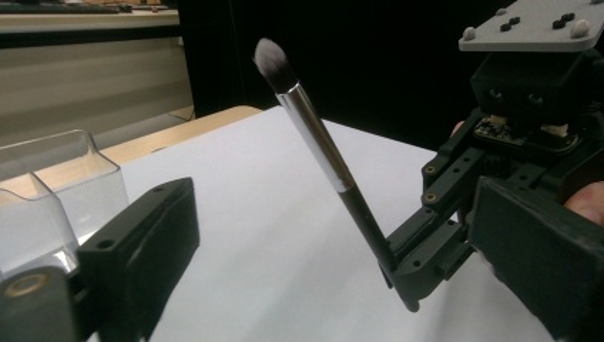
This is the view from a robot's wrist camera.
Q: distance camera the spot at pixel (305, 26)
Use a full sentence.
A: In camera coordinates, the spot at pixel (305, 26) has a depth of 1.097 m.
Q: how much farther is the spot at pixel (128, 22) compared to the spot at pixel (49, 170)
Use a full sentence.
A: The extra depth of the spot at pixel (128, 22) over the spot at pixel (49, 170) is 1.020 m.
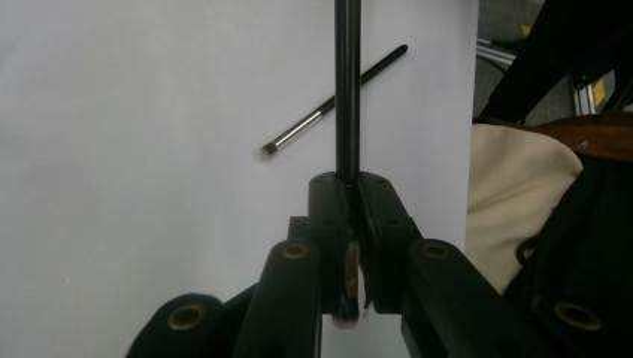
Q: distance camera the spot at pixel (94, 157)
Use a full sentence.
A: In camera coordinates, the spot at pixel (94, 157) has a depth of 0.195 m.
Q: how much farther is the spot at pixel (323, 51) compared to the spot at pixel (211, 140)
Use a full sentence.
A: The extra depth of the spot at pixel (323, 51) over the spot at pixel (211, 140) is 0.044 m.
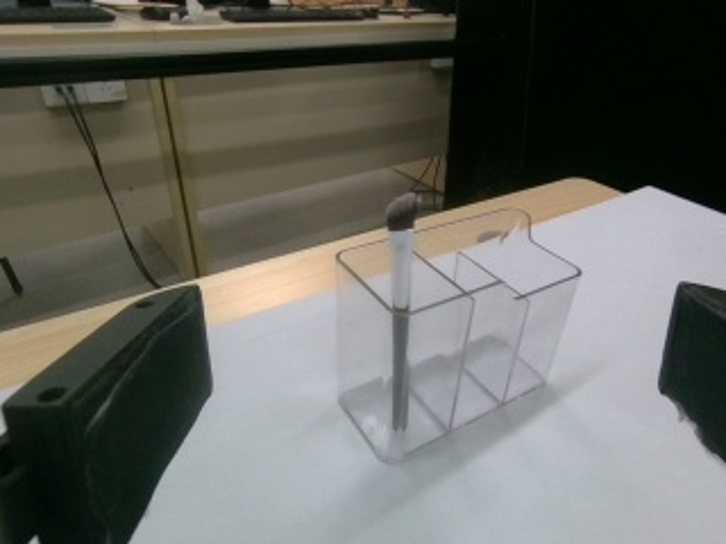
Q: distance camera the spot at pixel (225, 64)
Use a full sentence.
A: In camera coordinates, the spot at pixel (225, 64) has a depth of 0.926 m.
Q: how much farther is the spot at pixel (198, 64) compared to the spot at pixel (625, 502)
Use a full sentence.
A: The extra depth of the spot at pixel (198, 64) over the spot at pixel (625, 502) is 0.655 m.
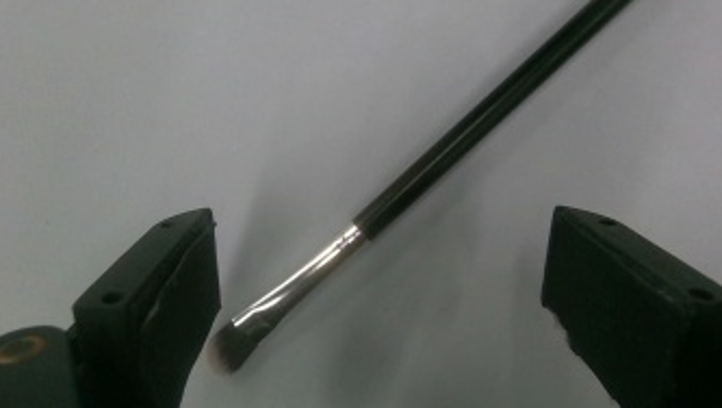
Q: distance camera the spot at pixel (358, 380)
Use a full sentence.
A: In camera coordinates, the spot at pixel (358, 380) has a depth of 0.127 m.
